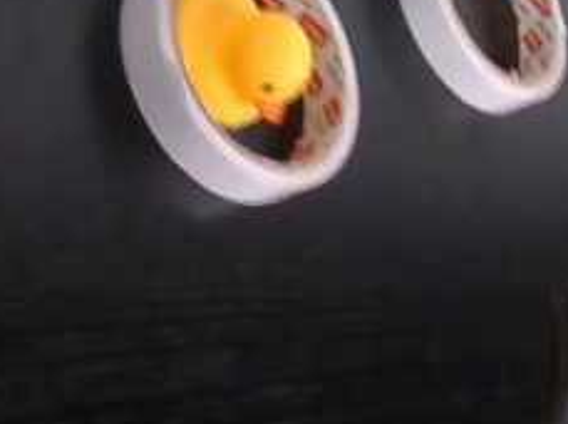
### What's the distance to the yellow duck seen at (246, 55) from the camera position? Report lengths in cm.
48.1 cm

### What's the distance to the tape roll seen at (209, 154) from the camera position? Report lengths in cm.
47.1 cm

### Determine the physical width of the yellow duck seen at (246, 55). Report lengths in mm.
47 mm

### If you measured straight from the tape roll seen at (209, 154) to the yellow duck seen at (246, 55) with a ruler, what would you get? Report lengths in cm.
3.4 cm

